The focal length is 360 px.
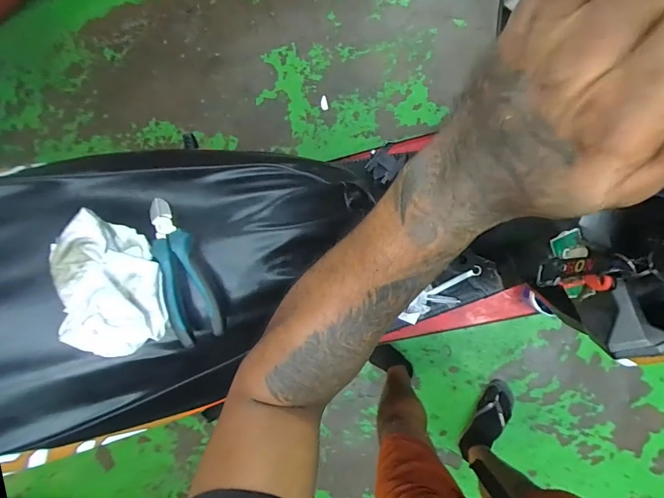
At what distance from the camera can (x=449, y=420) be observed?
4.014ft

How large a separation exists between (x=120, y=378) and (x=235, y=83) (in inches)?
49.49

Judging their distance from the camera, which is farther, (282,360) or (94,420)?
(94,420)

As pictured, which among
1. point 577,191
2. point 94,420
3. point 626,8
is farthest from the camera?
point 94,420

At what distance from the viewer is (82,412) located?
0.393 metres

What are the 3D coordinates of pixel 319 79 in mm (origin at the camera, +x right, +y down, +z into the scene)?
(-46, -619, 1329)

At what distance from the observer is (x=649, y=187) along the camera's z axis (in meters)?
0.132

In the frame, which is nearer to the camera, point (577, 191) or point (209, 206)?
point (577, 191)

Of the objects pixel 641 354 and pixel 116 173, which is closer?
pixel 641 354

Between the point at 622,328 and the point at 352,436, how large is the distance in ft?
3.535

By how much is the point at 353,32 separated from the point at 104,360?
1.368 meters

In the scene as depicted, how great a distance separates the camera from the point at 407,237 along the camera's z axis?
208mm

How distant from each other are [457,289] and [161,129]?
1307 millimetres

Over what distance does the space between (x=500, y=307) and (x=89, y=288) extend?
1.040m

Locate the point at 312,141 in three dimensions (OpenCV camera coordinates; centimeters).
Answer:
(-7.4, -40.3, 136.9)

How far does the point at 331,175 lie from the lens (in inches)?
17.62

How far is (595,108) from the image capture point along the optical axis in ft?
0.379

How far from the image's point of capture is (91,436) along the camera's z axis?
430 mm

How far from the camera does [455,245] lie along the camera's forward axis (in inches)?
8.00

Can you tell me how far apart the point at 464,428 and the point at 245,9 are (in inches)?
66.76

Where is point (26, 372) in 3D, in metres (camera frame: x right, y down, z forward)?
(-0.326, 0.132, 0.389)

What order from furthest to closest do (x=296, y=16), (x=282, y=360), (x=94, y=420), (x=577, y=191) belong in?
(x=296, y=16) → (x=94, y=420) → (x=282, y=360) → (x=577, y=191)

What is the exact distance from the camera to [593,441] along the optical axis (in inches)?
45.24
